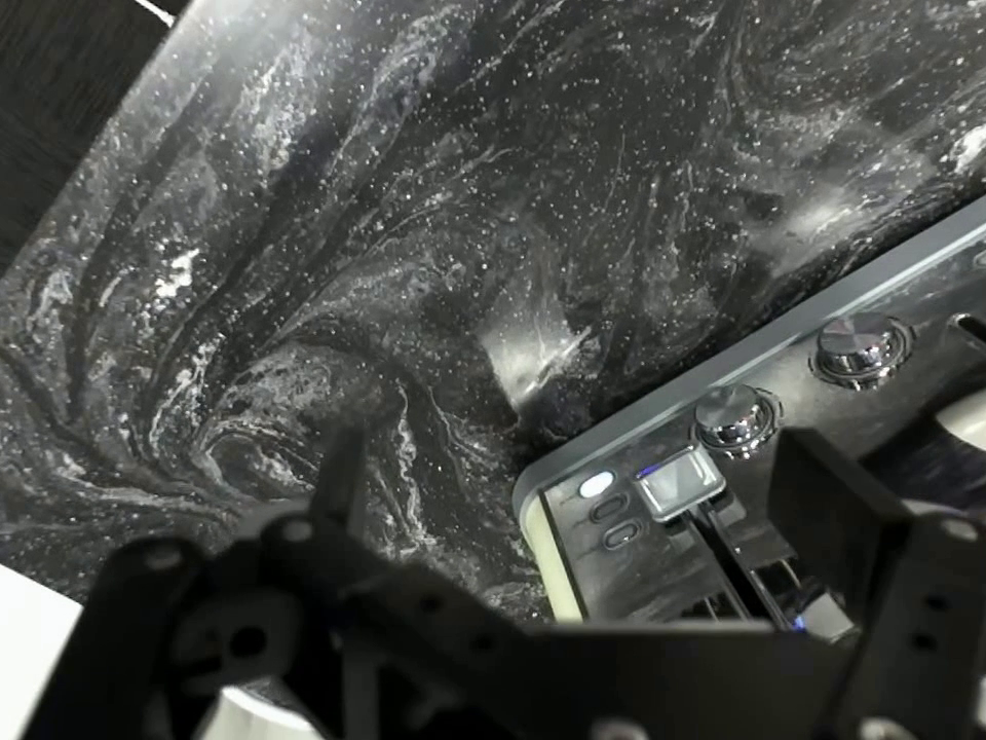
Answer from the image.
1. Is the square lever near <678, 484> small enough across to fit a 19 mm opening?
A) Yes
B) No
B)
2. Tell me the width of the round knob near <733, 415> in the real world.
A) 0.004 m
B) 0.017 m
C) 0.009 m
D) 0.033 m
D)
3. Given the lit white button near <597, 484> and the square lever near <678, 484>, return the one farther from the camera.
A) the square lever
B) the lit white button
B)
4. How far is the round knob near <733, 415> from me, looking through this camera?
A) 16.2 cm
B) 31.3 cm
B)
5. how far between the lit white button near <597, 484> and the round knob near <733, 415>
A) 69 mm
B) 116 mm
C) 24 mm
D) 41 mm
A)
